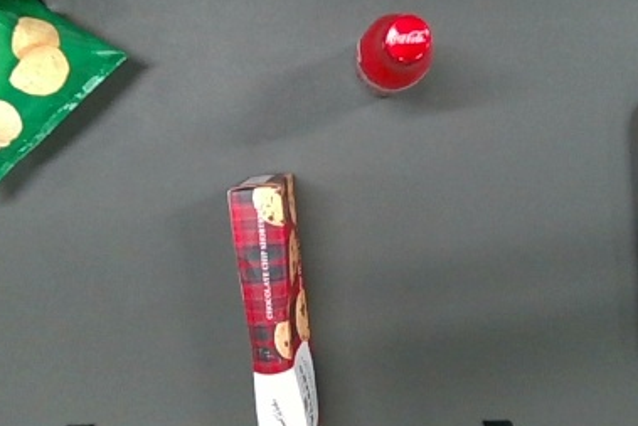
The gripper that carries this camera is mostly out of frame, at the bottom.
How far does the hand need to go straight ahead to be even with the box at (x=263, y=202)? Use a full sentence. The approach-axis offset between the TCP and the box is 30.8 centimetres.
Which way to the box from the tool tip, left or right? Tell me briefly. Measured against the claw, the box lies left.
How far up or down in the gripper frame must the TCP shift to be aligned with the box? Use a full sentence. The gripper's vertical error to the box, expressed in its own frame, is 1.1 centimetres up.
